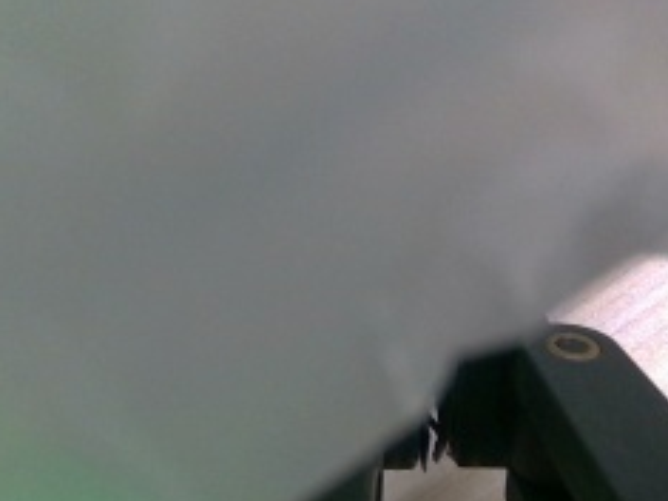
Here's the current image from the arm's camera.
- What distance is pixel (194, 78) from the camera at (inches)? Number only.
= 5.1
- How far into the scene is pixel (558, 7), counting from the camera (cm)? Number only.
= 12.2
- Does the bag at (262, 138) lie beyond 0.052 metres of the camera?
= Yes
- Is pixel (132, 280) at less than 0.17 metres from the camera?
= Yes
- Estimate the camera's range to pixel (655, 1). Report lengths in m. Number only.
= 0.117
